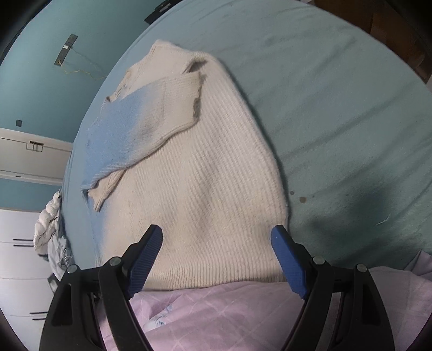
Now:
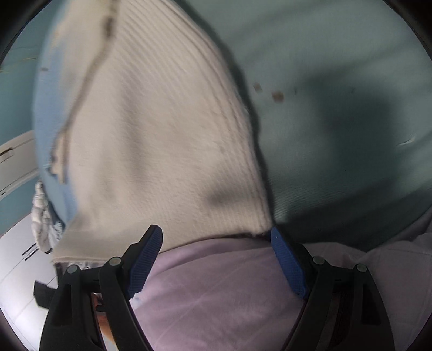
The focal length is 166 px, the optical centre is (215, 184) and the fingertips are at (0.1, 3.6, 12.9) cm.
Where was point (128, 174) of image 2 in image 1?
[191, 229]
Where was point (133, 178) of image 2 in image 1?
[195, 233]
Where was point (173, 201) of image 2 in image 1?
[225, 255]
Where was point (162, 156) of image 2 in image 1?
[225, 224]
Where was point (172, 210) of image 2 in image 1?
[222, 260]
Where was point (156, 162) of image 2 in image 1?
[219, 227]
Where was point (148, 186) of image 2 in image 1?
[207, 242]
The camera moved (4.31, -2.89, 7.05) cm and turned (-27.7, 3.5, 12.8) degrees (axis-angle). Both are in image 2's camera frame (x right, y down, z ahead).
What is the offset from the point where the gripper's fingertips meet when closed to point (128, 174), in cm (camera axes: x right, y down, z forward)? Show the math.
Match in image 1: (191, 229)
Lens distortion: too large to triangulate
Depth ≈ 16.7 cm
Right of the camera ≈ -9.8 cm
Down from the camera ≈ -1.2 cm
From the fingertips = (right, down, depth) - fingertips = (-9.8, -1.2, 16.7) - (0.1, 3.6, 12.9) = (-9.9, -4.8, 3.8) cm
Between the fingers? no
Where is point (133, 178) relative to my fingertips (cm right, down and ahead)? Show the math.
Match in image 1: (195, 233)
Lens distortion: too large to triangulate
Depth ≈ 16.7 cm
Right of the camera ≈ -9.1 cm
Down from the camera ≈ -0.7 cm
From the fingertips = (right, down, depth) - fingertips = (-9.1, -0.7, 16.7) - (0.1, 3.6, 12.9) = (-9.2, -4.3, 3.8) cm
Between the fingers? no
